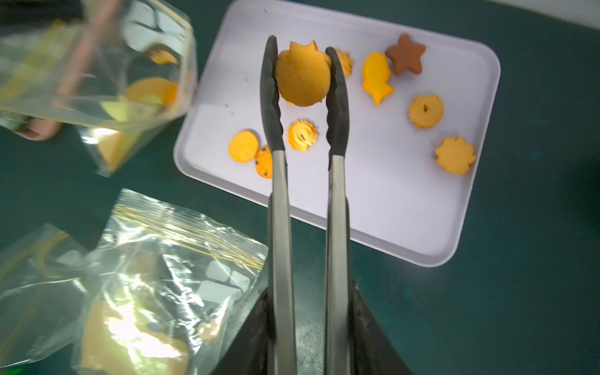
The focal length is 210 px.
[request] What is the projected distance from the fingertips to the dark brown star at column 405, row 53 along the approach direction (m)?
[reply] approximately 0.249 metres
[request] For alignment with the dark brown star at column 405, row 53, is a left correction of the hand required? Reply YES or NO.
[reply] NO
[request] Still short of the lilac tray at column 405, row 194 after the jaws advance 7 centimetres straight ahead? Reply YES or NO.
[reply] YES
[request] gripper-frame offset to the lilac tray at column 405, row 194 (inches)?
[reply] right 4.7 inches, down 1.6 inches, forward 6.5 inches
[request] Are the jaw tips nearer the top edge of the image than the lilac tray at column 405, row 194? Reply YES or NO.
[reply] NO
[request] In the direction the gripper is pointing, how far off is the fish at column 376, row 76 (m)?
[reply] approximately 0.238 metres
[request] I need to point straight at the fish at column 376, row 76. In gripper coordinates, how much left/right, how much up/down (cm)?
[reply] right 8.6 centimetres, up 8.1 centimetres
